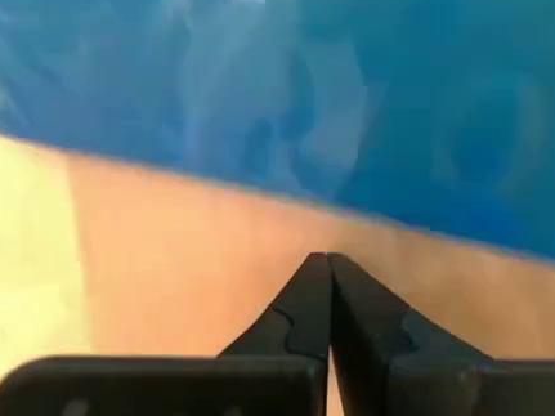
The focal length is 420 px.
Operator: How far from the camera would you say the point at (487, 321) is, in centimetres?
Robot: Maybe 9.7 centimetres.
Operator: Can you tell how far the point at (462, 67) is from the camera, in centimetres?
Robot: 9.6 centimetres from the camera.
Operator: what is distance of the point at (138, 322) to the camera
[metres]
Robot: It's about 0.115 metres away.
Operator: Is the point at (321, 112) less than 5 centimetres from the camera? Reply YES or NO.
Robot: NO
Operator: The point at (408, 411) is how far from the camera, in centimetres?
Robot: The depth is 5.3 centimetres.
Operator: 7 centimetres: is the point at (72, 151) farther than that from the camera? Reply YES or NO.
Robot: YES
